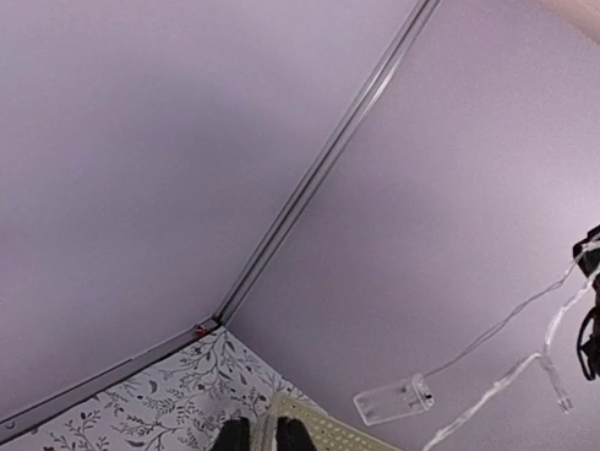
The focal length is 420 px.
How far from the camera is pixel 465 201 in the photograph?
750mm

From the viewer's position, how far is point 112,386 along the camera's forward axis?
52.2 cm

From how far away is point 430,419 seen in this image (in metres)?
0.793

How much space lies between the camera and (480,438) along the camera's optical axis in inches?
30.04

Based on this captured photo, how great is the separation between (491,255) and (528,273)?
85 millimetres

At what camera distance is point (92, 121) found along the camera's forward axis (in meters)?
0.261

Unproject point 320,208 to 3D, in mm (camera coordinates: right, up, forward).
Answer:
(40, 33, 831)

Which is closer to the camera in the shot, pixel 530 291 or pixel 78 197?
pixel 78 197

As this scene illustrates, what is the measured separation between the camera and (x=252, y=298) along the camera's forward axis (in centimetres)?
88.7

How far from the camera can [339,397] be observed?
0.845 meters

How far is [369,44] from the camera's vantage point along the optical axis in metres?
0.641

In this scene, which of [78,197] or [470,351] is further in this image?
[470,351]

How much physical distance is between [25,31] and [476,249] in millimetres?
768

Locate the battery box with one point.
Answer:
[394,398]

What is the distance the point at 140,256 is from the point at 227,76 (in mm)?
220

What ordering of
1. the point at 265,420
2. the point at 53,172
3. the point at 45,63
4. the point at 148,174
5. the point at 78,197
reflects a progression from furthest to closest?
the point at 265,420 > the point at 148,174 > the point at 78,197 > the point at 53,172 > the point at 45,63

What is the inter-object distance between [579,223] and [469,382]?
1.252ft

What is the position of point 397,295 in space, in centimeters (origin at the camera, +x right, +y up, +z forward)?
(19.2, -13.7, 80.0)
